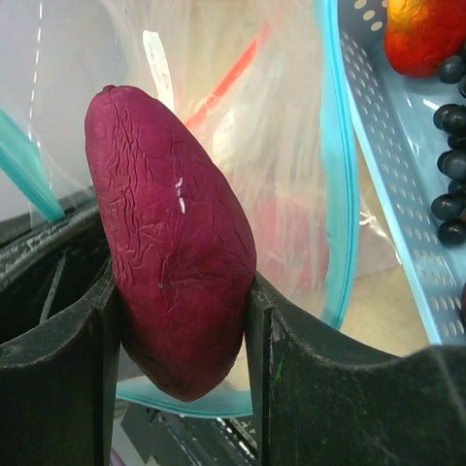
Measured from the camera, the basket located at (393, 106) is 30.7cm away.
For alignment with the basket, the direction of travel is right.
